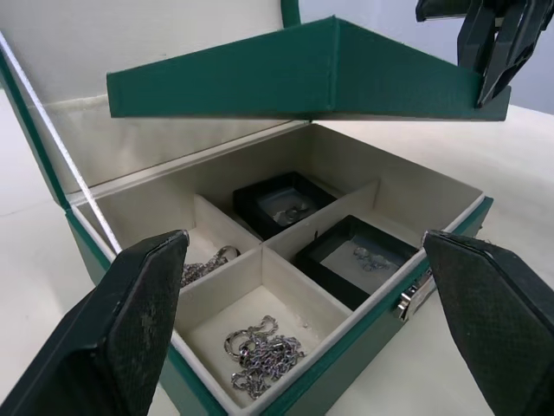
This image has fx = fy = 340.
When the spot at (472, 19) and the spot at (473, 341) are compared by distance to the camera, the closer is the spot at (473, 341).
When the spot at (460, 305) and the spot at (205, 351) are compared by distance to the camera, the closer is the spot at (460, 305).
When the spot at (227, 305) and the spot at (161, 328) are compared by distance to the camera, the closer is the spot at (161, 328).
The camera's distance to the spot at (343, 240) comes out to 26.5 centimetres.
From the spot at (343, 240) to the spot at (473, 341) it is 18.8 centimetres.
The Euclidean distance from the spot at (227, 305) to the spot at (472, 19) measures 22.4 centimetres.
The 3D distance between the spot at (460, 305) and the spot at (161, 328) comes to 7.1 centimetres.
